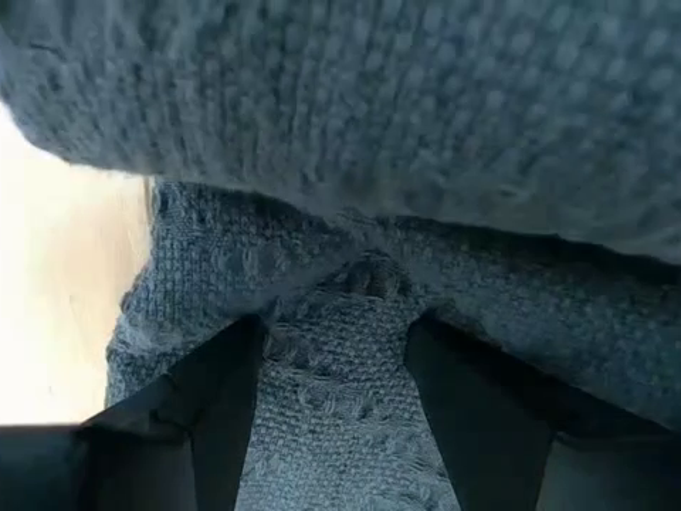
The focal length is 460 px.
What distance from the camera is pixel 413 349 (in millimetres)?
105

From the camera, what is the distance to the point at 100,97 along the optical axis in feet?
0.21

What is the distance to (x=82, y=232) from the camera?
9.4 centimetres

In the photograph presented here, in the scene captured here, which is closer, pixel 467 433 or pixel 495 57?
pixel 495 57

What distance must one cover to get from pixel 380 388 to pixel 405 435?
1.4 centimetres

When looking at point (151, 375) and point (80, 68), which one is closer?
point (80, 68)

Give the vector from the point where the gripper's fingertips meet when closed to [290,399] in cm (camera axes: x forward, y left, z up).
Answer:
(-0.7, 1.2, -1.2)

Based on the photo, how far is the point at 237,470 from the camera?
8.1 cm

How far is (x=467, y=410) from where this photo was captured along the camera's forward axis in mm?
82

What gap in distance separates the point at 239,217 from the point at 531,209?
5.3 centimetres

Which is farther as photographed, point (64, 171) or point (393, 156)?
point (64, 171)

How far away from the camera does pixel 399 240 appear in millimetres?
87

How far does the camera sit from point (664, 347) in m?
0.09

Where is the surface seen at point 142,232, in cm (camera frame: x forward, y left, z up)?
(9.6, 4.3, 0.5)

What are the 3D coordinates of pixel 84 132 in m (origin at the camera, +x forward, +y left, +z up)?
(0.068, 0.040, 0.019)

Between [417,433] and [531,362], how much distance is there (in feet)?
0.11

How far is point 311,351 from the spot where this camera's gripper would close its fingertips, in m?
0.01

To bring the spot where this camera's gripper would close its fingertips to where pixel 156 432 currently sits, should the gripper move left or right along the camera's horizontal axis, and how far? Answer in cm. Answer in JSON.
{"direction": "left", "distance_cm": 2.2}

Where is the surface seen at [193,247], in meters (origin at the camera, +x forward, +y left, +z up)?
(0.093, 0.030, 0.002)

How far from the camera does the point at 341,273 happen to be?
0.10m

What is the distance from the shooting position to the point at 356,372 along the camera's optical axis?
101mm

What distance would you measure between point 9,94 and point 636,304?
109 mm
